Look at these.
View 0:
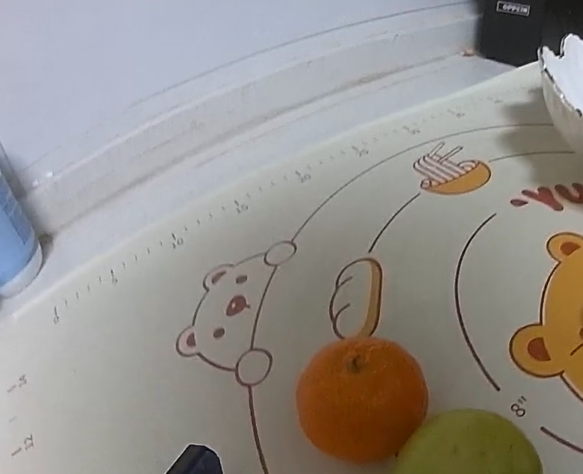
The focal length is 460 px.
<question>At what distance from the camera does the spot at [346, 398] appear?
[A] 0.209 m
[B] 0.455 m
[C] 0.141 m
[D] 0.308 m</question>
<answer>[C]</answer>
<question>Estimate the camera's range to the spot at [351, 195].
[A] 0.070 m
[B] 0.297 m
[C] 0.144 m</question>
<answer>[B]</answer>
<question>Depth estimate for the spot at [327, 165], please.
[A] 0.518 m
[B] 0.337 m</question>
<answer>[B]</answer>
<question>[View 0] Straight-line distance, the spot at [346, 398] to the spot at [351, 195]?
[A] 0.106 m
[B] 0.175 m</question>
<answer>[B]</answer>
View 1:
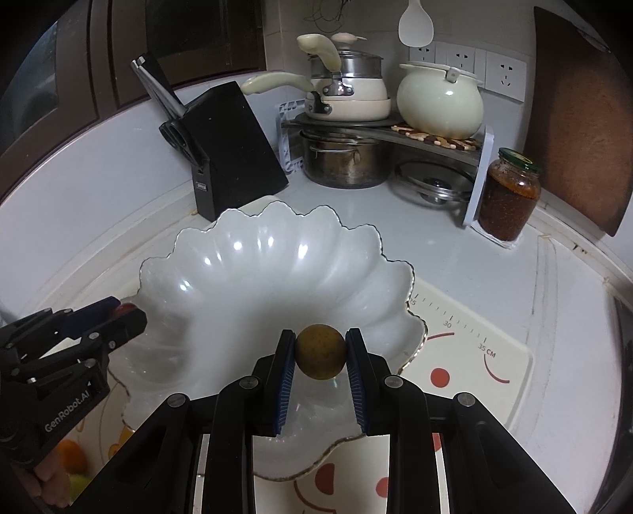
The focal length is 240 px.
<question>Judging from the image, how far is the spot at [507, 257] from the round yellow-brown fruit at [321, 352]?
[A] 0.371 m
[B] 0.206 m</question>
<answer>[A]</answer>
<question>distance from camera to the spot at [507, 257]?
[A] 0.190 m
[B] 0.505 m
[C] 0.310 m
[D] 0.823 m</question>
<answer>[C]</answer>
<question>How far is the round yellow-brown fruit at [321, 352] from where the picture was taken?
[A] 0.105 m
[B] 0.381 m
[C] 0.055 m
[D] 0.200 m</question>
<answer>[A]</answer>
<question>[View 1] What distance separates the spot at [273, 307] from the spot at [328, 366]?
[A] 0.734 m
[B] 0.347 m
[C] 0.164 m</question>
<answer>[C]</answer>
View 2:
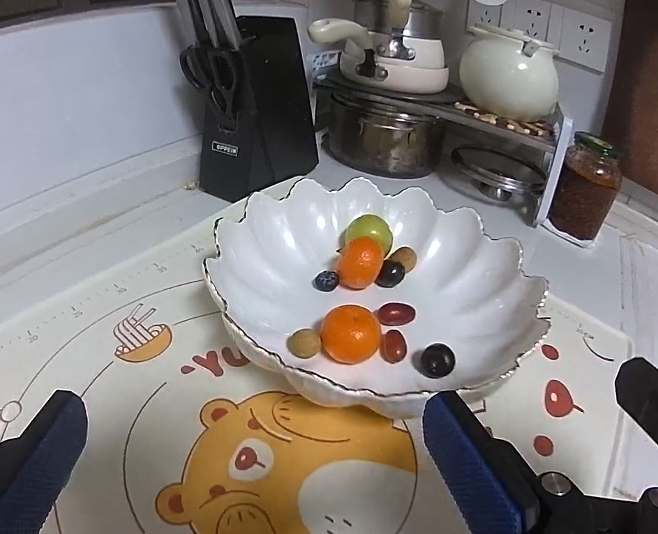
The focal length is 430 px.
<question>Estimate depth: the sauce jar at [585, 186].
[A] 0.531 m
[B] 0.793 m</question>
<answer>[A]</answer>
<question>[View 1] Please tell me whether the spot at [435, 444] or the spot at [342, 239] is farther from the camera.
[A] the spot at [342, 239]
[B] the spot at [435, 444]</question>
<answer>[A]</answer>
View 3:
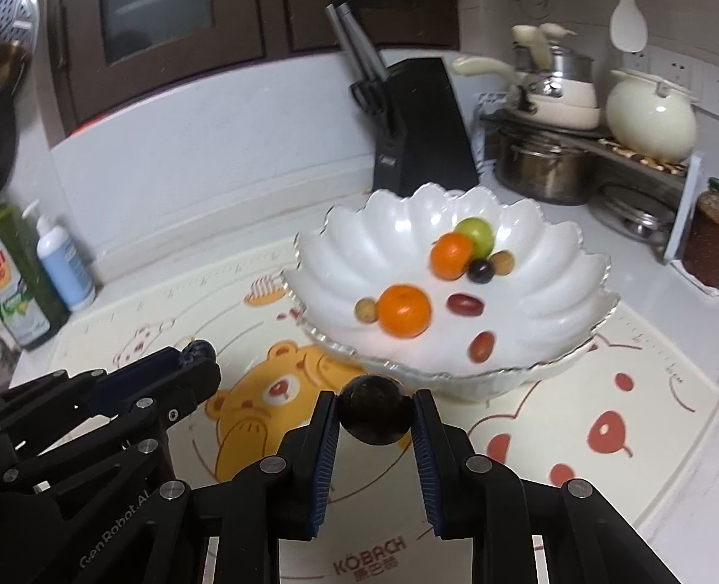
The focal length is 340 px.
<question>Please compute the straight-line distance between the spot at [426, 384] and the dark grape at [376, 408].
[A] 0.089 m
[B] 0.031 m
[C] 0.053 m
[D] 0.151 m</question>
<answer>[A]</answer>
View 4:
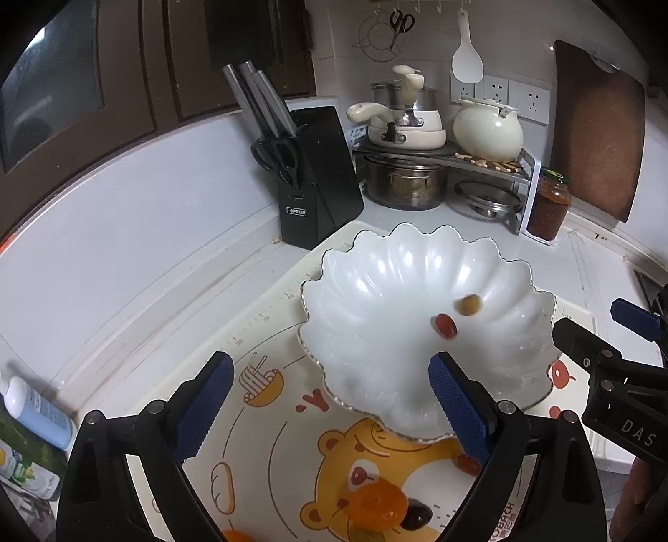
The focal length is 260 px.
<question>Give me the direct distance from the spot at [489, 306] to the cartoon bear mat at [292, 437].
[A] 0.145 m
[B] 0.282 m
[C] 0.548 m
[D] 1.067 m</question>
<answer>[B]</answer>
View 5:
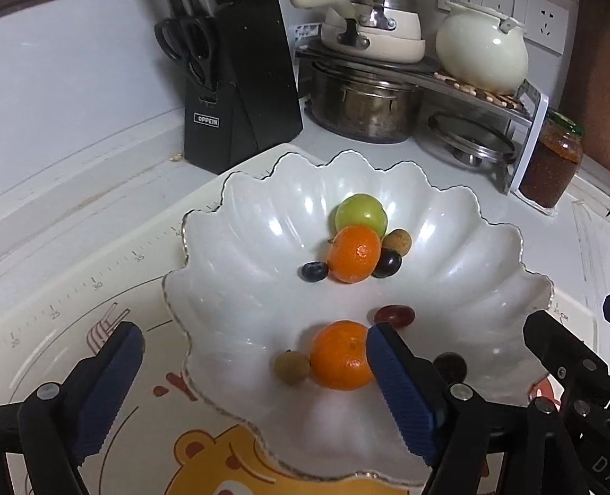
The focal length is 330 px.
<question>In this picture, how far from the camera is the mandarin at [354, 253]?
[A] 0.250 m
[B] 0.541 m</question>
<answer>[A]</answer>
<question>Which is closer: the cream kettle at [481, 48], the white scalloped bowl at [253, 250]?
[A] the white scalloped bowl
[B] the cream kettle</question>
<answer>[A]</answer>
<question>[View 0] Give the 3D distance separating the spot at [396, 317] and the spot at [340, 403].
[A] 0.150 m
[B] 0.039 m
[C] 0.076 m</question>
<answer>[C]</answer>
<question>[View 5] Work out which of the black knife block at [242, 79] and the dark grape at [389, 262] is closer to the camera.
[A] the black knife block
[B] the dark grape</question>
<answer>[B]</answer>
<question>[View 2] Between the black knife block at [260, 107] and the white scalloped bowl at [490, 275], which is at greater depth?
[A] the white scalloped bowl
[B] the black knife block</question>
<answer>[B]</answer>
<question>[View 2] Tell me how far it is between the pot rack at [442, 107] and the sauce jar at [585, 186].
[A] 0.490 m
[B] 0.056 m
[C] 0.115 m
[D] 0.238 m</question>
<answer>[D]</answer>
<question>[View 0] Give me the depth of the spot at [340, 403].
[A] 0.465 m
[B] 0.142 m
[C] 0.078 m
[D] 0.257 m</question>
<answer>[B]</answer>
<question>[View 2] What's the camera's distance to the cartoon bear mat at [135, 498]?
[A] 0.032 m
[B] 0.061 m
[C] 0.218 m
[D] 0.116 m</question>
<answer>[C]</answer>
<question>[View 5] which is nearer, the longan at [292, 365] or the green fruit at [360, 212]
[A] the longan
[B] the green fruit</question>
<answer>[A]</answer>
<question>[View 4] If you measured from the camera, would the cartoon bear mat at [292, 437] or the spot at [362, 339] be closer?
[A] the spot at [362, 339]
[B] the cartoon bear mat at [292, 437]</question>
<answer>[B]</answer>
